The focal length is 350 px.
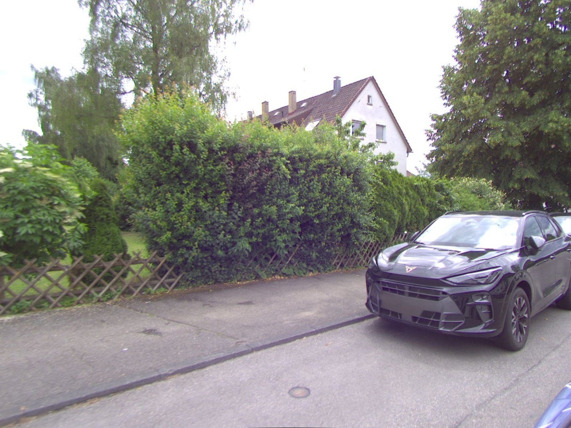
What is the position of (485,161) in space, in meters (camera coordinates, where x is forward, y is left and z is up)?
(19.44, -11.12, 2.80)

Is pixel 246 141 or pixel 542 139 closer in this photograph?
pixel 246 141

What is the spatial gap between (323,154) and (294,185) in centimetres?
103

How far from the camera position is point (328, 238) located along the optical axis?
8266mm

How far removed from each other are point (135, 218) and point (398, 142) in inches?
1030

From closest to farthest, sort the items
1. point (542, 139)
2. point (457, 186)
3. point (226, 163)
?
point (226, 163) < point (457, 186) < point (542, 139)

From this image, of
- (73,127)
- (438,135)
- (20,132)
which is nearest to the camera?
(73,127)

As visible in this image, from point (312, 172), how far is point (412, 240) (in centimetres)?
296

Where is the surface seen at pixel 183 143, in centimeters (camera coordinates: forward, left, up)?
(589, 169, 112)

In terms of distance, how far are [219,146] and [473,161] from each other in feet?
69.3

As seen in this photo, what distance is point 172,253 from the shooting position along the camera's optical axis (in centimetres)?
611

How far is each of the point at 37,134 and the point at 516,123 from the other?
4715cm

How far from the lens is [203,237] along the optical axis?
613 cm

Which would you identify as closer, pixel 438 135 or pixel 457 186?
pixel 457 186

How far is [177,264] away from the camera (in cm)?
610

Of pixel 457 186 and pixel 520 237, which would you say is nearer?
pixel 520 237

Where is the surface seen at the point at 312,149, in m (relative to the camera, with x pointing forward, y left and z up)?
(7.65, -0.59, 1.35)

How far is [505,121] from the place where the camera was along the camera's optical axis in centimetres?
1722

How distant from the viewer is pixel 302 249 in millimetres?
7912

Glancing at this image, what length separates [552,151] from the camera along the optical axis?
19.7 meters

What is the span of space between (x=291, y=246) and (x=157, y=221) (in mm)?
2974

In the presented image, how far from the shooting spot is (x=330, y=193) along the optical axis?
26.5 ft

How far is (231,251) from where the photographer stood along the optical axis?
262 inches
